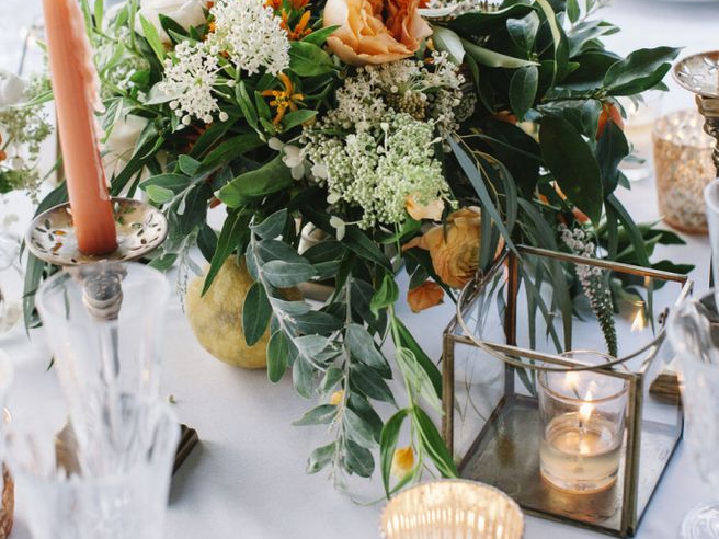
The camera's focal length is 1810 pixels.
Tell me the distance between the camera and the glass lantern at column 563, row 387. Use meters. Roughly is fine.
0.91 metres.

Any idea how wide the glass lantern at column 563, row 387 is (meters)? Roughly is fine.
Roughly 0.12 metres.

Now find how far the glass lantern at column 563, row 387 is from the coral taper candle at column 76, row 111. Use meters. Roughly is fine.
I get 0.28 metres.

